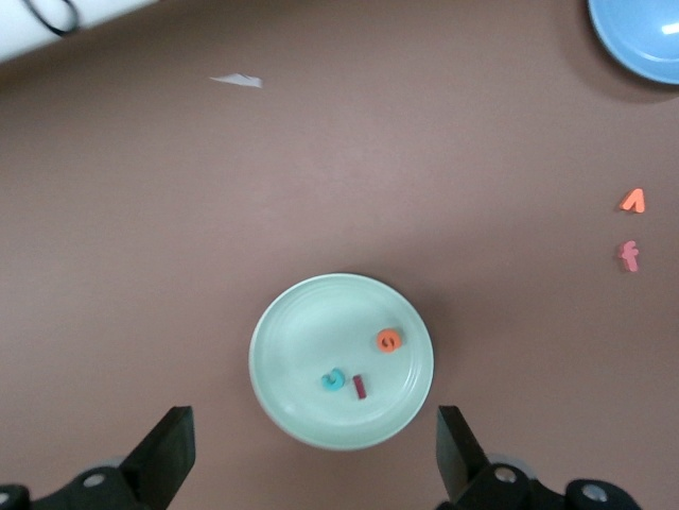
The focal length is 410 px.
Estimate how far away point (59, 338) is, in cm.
47.6
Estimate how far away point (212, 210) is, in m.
0.452
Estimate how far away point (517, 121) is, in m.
0.430
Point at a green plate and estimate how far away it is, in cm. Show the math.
Position in the image: (321, 326)
Edge pixels: (249, 362), (433, 362)
Span in pixels = 433 - 249 = 184 px
True span: about 19.7 cm
Depth = focal length * true span / span in pixels = 410 * 19.7 / 184 = 43.9 cm
